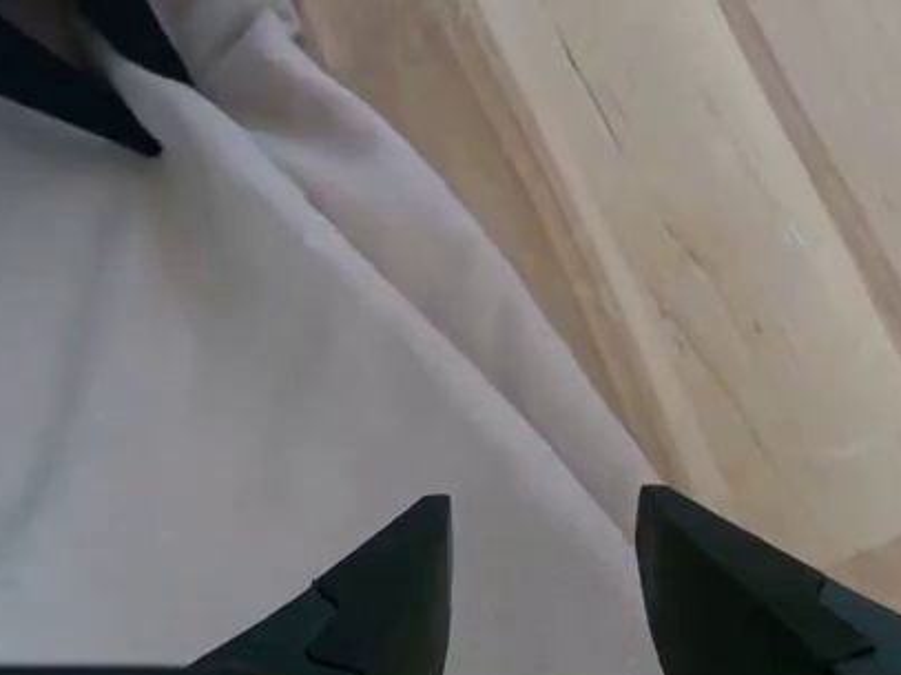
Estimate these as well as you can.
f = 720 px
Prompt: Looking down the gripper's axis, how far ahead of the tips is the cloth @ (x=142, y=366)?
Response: 2.3 inches

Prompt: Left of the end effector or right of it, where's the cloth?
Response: Left

